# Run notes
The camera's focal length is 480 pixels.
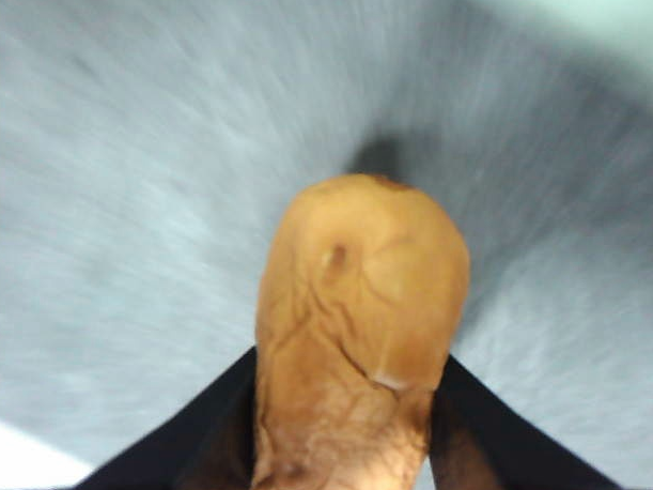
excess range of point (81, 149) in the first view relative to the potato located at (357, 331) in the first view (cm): 6.8
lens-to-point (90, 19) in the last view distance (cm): 14.8
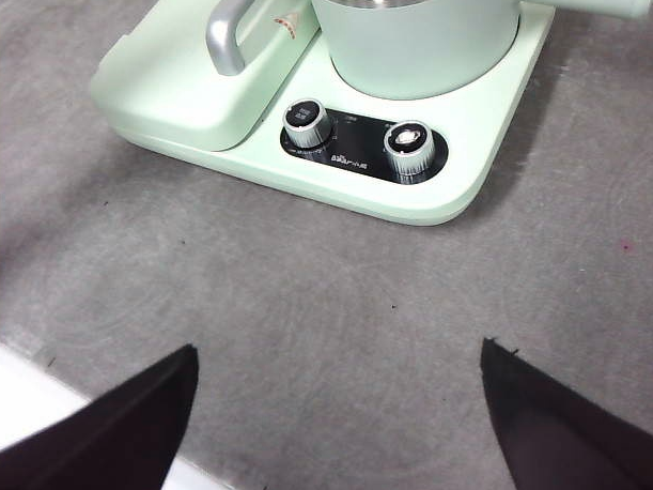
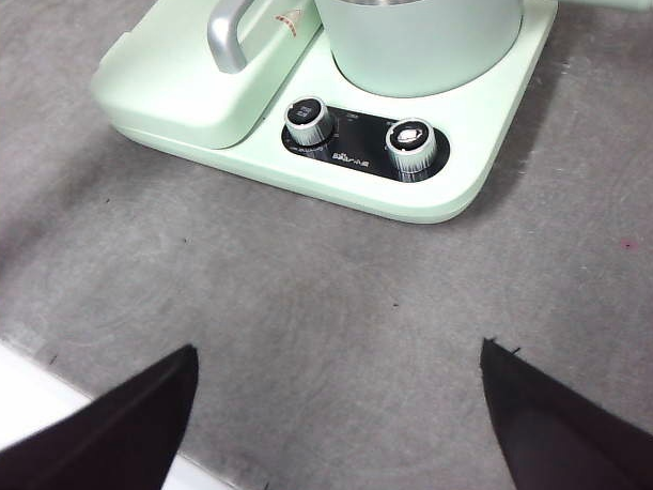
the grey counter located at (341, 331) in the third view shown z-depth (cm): 34.9
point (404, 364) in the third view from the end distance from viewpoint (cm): 9.3
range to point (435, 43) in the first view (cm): 13.9
